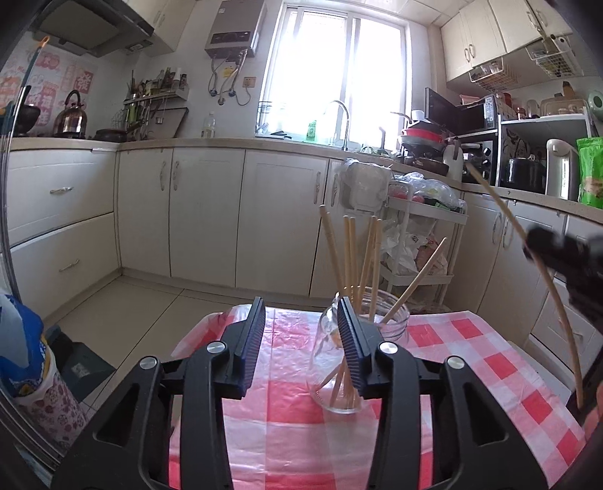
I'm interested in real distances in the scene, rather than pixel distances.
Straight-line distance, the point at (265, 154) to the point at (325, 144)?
0.70 meters

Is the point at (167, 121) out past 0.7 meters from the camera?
Yep

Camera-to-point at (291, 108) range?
1.45 meters

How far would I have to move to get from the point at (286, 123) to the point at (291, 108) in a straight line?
0.13 meters

